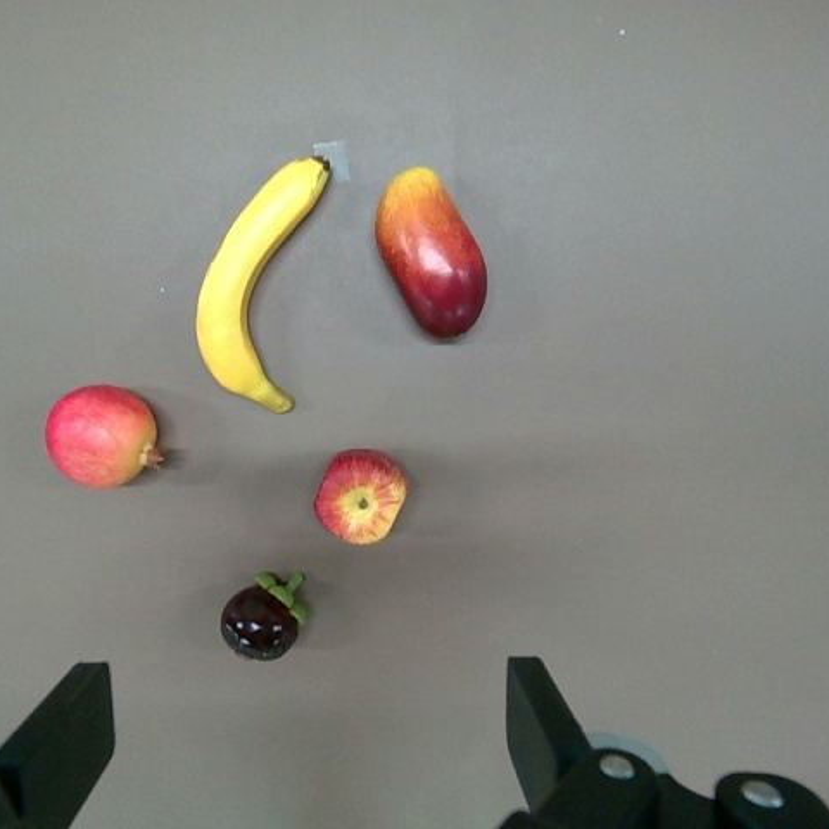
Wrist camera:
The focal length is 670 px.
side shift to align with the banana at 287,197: 3.9 cm left
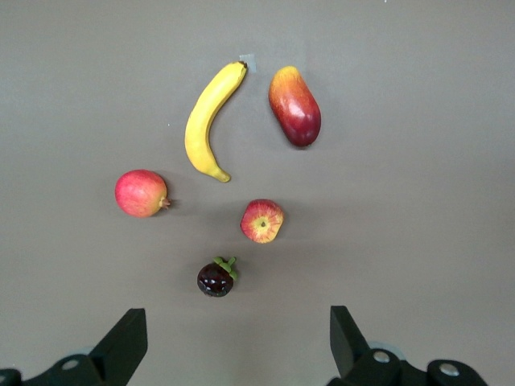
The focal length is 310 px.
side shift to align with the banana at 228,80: 3.8 cm left
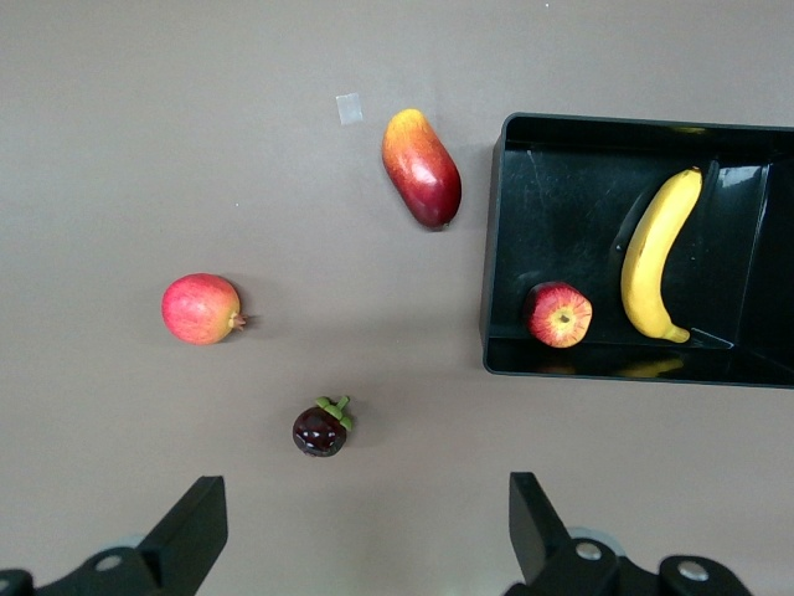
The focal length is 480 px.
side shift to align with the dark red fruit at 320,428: 8.0 cm left
